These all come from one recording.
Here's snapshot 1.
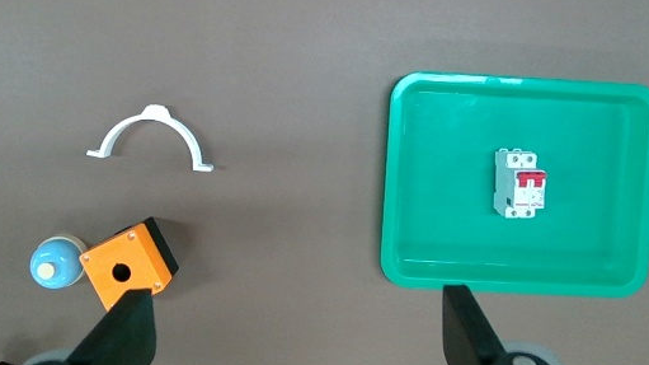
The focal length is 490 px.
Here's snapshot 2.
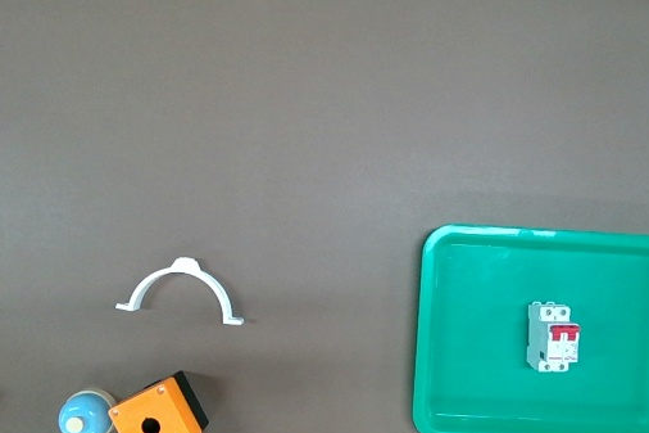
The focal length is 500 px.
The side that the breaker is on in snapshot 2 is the right.
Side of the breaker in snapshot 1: right.
